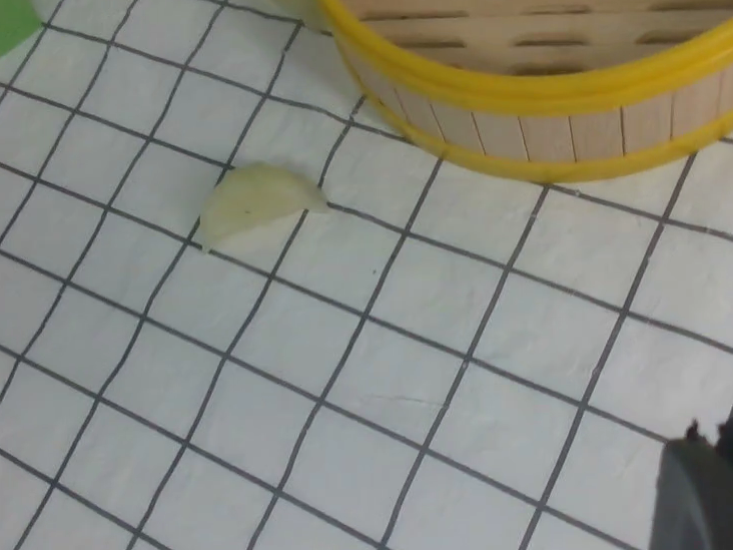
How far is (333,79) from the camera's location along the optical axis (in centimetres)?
42.9

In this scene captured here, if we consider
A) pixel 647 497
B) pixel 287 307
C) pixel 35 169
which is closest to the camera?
pixel 647 497

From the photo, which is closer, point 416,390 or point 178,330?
point 416,390

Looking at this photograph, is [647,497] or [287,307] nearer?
[647,497]

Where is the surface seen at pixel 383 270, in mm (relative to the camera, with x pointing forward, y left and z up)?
(385, -7, 2)

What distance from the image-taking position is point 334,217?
402 mm

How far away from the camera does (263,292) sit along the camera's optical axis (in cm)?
39.9

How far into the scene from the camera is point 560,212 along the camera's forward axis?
0.371m

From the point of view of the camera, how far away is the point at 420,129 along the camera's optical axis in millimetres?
385

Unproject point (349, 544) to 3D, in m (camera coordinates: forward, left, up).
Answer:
(0.346, 0.006, -0.103)

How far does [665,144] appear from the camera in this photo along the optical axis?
352 millimetres

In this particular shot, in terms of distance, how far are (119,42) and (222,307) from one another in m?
0.170

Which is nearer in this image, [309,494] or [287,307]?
[309,494]

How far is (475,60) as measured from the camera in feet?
1.225

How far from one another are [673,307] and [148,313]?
226mm

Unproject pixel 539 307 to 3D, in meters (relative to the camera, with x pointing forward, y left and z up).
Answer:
(0.359, -0.068, -0.013)

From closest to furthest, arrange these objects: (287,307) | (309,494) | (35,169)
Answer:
(309,494) → (287,307) → (35,169)

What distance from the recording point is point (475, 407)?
1.154 ft

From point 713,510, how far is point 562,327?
0.868 ft

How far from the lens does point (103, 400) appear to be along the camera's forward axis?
40.1 centimetres

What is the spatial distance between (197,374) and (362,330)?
0.250 ft

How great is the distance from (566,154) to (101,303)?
0.221 meters

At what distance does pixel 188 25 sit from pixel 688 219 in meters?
0.267
